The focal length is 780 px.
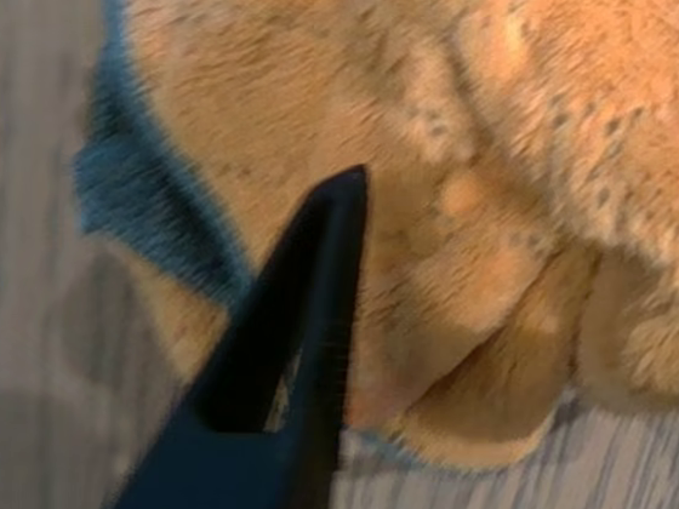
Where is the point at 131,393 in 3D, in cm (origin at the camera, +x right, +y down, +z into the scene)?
(-4.9, 3.3, 19.9)

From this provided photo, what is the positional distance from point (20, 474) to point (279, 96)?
5.06 inches

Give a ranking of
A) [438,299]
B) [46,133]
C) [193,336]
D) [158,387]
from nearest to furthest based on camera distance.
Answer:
[438,299] → [193,336] → [46,133] → [158,387]

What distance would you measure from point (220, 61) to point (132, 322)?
0.084m

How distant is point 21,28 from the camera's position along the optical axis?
16.8 cm

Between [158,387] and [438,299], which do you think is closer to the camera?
[438,299]

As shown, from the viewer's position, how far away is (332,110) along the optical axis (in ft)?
0.415

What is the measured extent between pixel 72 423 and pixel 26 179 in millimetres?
61

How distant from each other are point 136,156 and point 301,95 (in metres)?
0.033

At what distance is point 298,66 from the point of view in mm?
126

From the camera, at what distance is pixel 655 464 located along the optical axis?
22.2 centimetres

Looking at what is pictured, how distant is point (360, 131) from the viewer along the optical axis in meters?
0.124

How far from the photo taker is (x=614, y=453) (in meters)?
0.219

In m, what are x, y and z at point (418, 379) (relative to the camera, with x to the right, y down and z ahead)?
(0.013, 0.020, 0.127)

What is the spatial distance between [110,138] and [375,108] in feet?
0.165

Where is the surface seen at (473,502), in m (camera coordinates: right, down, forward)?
(0.038, 0.070, 0.220)

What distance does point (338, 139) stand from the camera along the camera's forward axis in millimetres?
126

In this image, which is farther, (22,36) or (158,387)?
(158,387)

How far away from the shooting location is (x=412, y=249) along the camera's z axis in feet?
0.394

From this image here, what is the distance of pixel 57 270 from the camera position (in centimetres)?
18.7

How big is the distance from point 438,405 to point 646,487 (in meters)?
0.129

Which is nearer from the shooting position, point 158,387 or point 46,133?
point 46,133

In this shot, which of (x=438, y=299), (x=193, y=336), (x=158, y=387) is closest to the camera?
(x=438, y=299)
